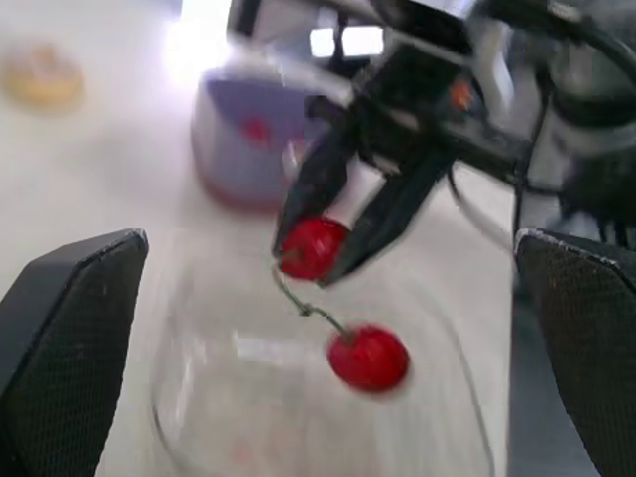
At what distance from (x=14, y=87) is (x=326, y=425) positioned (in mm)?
411

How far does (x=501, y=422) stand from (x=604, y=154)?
17.9cm

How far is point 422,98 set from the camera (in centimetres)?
22.8

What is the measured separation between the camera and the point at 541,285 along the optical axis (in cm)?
9.6

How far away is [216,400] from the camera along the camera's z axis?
305mm

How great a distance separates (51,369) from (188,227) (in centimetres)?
36.2

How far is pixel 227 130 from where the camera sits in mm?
418

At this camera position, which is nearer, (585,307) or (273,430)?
(585,307)

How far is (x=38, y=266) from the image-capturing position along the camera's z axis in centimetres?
7.4

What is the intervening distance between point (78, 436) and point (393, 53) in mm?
212

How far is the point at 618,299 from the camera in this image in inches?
2.95

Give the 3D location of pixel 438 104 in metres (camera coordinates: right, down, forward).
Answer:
(0.050, -0.055, 0.225)

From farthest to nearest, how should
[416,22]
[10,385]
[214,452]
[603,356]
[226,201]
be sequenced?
[226,201]
[214,452]
[416,22]
[603,356]
[10,385]

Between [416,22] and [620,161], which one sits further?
[620,161]

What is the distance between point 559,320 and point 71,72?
534 mm

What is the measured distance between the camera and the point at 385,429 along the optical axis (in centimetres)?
33.1

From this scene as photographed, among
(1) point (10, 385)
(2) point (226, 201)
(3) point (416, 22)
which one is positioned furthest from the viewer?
(2) point (226, 201)

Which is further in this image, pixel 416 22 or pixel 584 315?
pixel 416 22

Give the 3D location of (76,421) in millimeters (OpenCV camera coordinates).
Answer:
(-31, 23, 68)

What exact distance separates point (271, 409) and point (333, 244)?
0.13m

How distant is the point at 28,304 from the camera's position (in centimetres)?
6.5

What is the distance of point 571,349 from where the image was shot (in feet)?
0.28

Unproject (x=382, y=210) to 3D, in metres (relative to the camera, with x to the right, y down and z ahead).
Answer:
(0.026, -0.011, 0.224)
